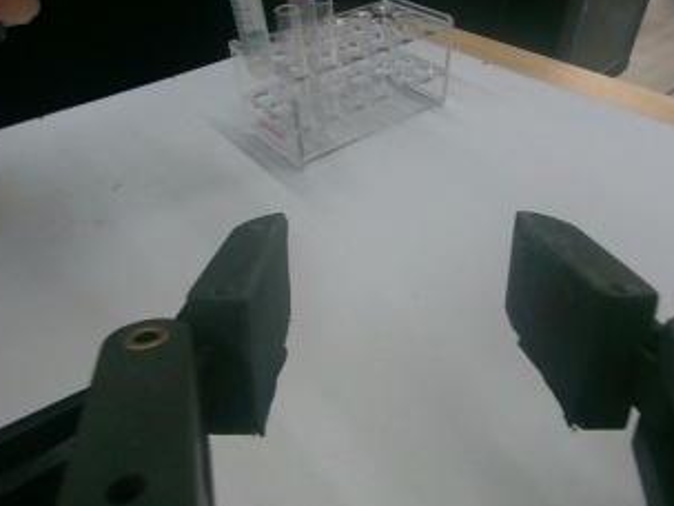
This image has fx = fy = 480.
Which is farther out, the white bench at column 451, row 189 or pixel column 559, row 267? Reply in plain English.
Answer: Measured from the camera, the farther of the white bench at column 451, row 189 and pixel column 559, row 267 is the white bench at column 451, row 189.
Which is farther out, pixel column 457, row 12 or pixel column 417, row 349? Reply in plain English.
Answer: Measured from the camera, the farther of pixel column 457, row 12 and pixel column 417, row 349 is pixel column 457, row 12.
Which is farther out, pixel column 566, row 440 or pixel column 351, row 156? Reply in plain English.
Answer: Measured from the camera, the farther of pixel column 566, row 440 and pixel column 351, row 156 is pixel column 351, row 156.
